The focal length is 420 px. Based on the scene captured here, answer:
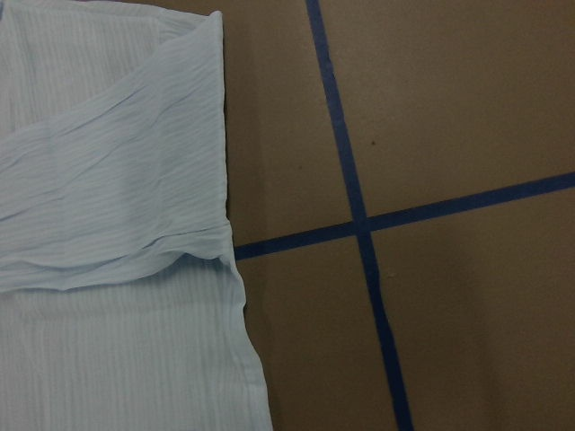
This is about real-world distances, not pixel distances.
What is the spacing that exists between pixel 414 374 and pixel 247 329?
11.4 centimetres

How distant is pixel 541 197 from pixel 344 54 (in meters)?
0.171

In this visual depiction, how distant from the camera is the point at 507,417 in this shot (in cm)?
25.5

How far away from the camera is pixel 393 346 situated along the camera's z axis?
27.2cm

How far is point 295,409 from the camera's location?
0.274 meters

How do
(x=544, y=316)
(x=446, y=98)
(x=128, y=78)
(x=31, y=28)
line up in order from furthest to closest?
(x=31, y=28), (x=128, y=78), (x=446, y=98), (x=544, y=316)

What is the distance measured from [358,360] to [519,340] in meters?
0.102

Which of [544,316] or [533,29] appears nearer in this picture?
[544,316]

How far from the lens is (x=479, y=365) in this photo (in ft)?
0.862

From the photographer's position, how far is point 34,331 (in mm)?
304

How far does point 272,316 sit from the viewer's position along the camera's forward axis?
286mm

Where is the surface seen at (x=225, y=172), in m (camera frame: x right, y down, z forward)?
(-0.045, -0.029, 0.294)

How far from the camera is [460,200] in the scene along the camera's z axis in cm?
28.2

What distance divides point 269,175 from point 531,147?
0.594 feet

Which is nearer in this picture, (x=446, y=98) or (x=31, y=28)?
(x=446, y=98)

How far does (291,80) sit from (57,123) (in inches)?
7.60

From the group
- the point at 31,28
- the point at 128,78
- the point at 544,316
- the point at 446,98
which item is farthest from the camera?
the point at 31,28

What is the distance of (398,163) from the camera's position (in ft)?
0.961

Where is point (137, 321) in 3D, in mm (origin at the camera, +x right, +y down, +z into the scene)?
(-109, 77, 298)

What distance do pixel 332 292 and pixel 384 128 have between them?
0.122 m

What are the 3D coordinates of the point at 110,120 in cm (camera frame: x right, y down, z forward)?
(-14.2, -7.4, 32.9)

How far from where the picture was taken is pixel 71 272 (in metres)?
0.307
